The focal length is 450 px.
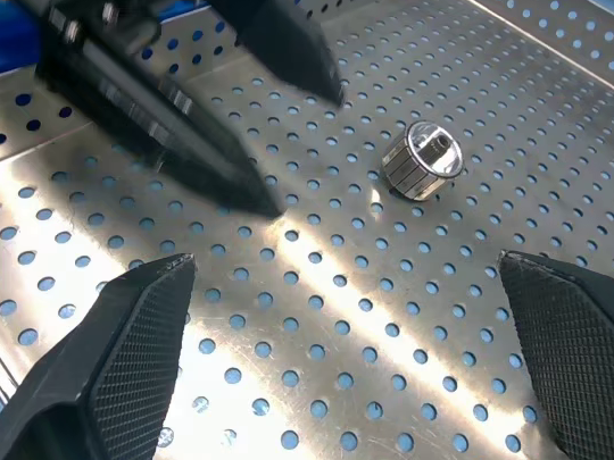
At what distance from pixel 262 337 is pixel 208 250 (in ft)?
0.153

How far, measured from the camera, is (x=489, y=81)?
332 millimetres

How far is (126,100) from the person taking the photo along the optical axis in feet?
0.412

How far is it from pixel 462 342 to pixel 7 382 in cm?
18.5

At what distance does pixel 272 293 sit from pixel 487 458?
11.0cm

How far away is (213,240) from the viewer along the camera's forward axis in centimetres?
20.6

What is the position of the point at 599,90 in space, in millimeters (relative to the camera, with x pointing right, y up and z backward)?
(235, 112, -359)

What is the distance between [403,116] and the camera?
0.935 ft

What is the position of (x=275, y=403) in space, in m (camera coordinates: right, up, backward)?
(-0.012, -0.067, -0.175)

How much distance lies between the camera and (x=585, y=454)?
0.244 feet

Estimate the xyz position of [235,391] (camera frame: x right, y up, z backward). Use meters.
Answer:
(-0.028, -0.062, -0.175)

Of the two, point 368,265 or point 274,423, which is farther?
point 368,265

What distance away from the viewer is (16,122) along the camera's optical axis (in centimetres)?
19.6

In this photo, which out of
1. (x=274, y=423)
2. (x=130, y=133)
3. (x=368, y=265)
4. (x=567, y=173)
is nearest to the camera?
(x=130, y=133)

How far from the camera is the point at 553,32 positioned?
0.367m

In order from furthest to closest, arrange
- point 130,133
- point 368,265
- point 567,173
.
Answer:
1. point 567,173
2. point 368,265
3. point 130,133

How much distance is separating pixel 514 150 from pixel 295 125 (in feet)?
0.484

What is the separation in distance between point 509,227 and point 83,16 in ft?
0.758

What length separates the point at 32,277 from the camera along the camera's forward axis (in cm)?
17.9

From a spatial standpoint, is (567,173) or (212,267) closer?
(212,267)

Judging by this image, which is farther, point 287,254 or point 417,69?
point 417,69

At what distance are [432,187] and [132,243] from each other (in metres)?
0.154

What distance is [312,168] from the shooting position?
24.2 cm
